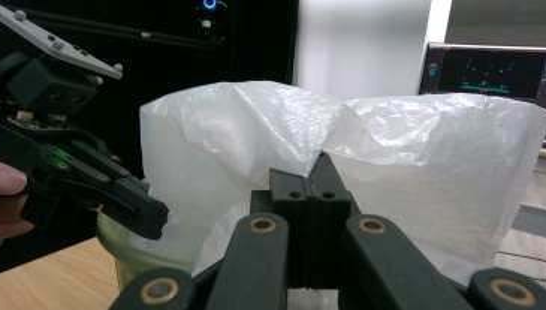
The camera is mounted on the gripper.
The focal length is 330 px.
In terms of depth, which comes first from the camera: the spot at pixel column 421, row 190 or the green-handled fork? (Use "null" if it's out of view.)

null

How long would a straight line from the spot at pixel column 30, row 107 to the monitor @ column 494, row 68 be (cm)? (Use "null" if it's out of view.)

192.8

